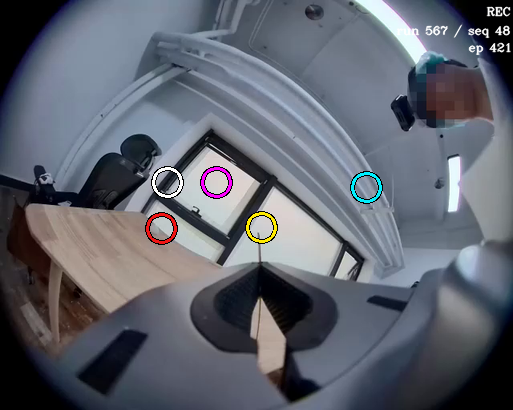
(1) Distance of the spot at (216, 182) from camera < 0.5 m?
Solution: No.
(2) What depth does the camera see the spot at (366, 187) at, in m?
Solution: It's 0.952 m away.
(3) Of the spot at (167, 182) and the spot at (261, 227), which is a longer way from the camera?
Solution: The spot at (261, 227) is the farther one.
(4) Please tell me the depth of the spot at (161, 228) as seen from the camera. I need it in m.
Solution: It's about 0.964 m away.
